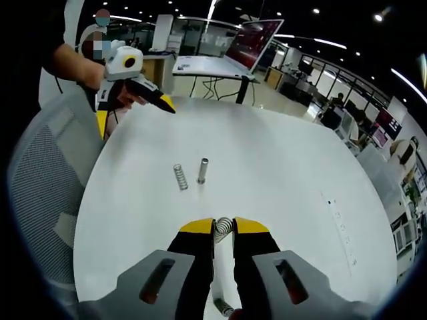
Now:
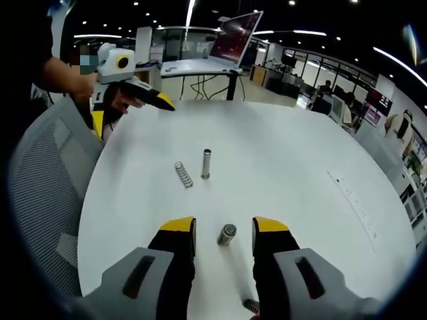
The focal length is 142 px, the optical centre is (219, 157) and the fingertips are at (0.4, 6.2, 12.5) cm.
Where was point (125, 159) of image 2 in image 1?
[126, 153]
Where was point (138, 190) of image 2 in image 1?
[136, 187]
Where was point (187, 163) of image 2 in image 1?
[186, 165]
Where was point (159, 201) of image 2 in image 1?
[155, 199]
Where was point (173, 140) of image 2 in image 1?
[175, 140]
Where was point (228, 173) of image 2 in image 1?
[223, 181]
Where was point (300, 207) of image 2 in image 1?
[286, 223]
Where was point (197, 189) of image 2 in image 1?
[192, 192]
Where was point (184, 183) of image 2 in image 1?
[180, 185]
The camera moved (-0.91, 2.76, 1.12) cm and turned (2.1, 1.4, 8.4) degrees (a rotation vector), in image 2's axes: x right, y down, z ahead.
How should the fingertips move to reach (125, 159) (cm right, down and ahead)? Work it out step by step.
Match in image 1: (126, 153)
Lens distortion: too large to triangulate
Estimated depth ≈ 25.5 cm
Right of the camera ≈ -20.1 cm
Down from the camera ≈ 0.4 cm
Offset = (right, down, depth) - fingertips = (-20.1, 0.4, 25.5) - (0.4, 6.2, 12.5) = (-20.5, -5.8, 13.0) cm
Would closing now pinch that exact spot? no
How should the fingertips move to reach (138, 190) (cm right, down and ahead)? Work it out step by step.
Match in image 1: (136, 187)
Lens distortion: too large to triangulate
Estimated depth ≈ 20.7 cm
Right of the camera ≈ -13.8 cm
Down from the camera ≈ 5.6 cm
Offset = (right, down, depth) - fingertips = (-13.8, 5.6, 20.7) - (0.4, 6.2, 12.5) = (-14.2, -0.6, 8.2) cm
Would closing now pinch that exact spot? no
